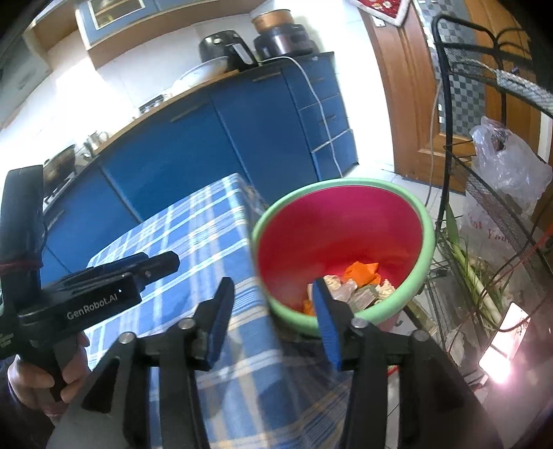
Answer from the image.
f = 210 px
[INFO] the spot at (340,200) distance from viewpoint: 35.2 centimetres.
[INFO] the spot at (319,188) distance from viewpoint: 35.0 centimetres.
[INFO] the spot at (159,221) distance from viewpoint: 44.5 centimetres.
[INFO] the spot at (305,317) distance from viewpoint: 20.1 centimetres.
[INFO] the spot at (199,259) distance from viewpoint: 28.5 centimetres.
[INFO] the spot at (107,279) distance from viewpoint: 9.2 centimetres.
